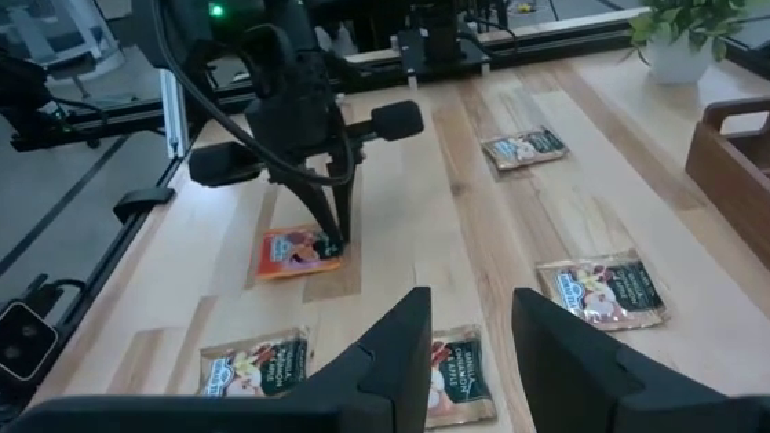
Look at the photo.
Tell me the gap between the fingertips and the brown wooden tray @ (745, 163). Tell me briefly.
0.322 meters from the fingertips.
